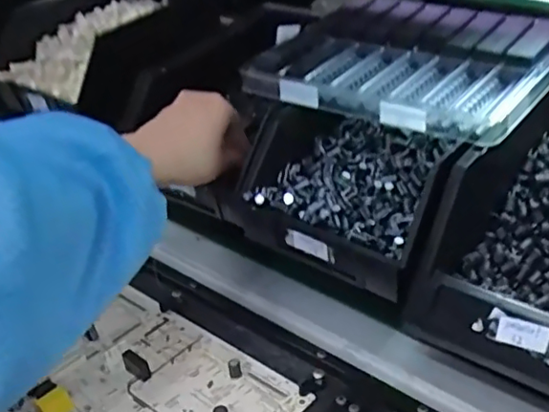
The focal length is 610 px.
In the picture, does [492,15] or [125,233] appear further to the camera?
[492,15]

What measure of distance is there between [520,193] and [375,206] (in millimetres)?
106

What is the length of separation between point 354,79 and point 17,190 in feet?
0.830

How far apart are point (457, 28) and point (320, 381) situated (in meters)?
0.294

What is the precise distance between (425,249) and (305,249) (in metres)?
0.097

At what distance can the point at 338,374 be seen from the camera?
39.6 centimetres

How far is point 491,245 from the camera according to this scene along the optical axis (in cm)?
42.2

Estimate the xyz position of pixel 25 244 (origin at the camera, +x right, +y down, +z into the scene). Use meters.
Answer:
(-0.125, 0.021, 0.323)

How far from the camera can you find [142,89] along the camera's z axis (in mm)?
563

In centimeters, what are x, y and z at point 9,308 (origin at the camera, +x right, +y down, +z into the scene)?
(-13.0, 5.1, 31.2)

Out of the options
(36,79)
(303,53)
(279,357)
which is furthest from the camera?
(36,79)

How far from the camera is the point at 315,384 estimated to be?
393mm

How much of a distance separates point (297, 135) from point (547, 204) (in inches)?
7.58

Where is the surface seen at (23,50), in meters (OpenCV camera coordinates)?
(-0.290, -0.178, 0.780)

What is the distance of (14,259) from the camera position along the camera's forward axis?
315mm

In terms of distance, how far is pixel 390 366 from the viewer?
40.0 centimetres

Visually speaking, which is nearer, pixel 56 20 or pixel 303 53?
pixel 303 53

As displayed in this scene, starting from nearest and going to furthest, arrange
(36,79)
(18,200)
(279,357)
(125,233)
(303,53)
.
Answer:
(18,200), (125,233), (279,357), (303,53), (36,79)

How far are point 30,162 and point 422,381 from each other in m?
0.266

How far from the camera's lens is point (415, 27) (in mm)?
503

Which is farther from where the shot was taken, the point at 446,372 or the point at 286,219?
the point at 286,219

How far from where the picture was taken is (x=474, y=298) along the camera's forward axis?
357mm

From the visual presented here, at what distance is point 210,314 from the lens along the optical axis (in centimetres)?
46.9
